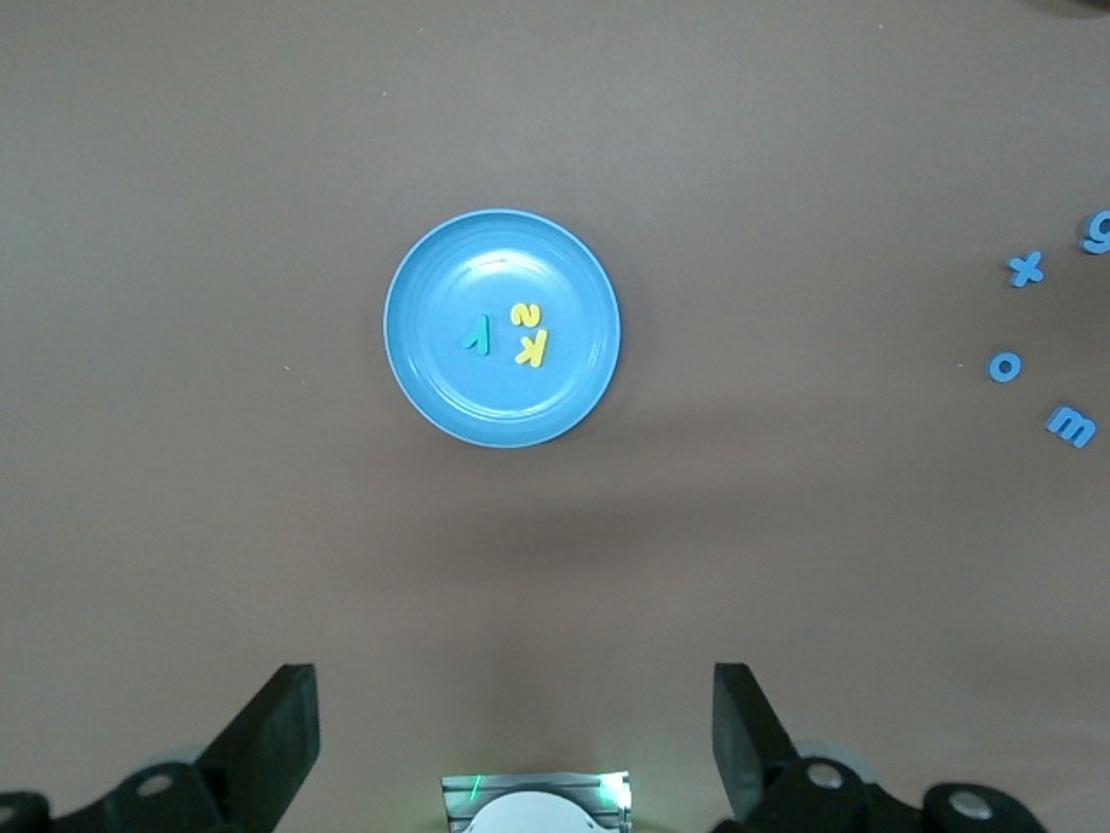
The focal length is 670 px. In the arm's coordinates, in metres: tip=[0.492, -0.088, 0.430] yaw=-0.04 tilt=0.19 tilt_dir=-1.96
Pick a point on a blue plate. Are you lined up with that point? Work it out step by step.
Blue plate: pixel (503, 316)
Spot straight below the gripper: (581, 362)
Offset right in the picture ≈ -0.066 m
Offset up in the picture ≈ 0.039 m
Picture right, in the arm's axes = (cos(yaw), sin(yaw)) = (cos(-0.04), sin(-0.04)) = (0.999, -0.040)
Picture up, in the arm's axes = (-sin(yaw), cos(yaw)) = (0.040, 0.999)
Move = offset right × picture right + offset up × picture up = -0.066 × (0.999, -0.040) + 0.039 × (0.040, 0.999) = (-0.064, 0.042) m
Goal = tip + move = (0.492, -0.088) + (-0.064, 0.042) = (0.428, -0.046) m
Length of the move = √((-0.064)² + 0.042²) = 0.077 m
Lined up (within 0.02 m)? 0.077 ≥ 0.02, so no
